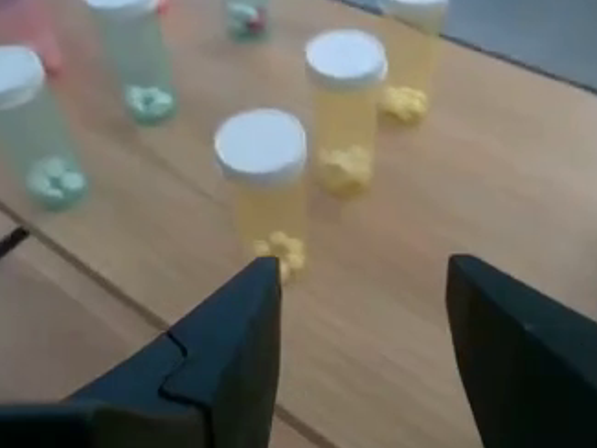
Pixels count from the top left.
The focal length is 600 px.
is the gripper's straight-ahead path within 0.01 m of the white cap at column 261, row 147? No.
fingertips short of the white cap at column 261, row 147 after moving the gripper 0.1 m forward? No.
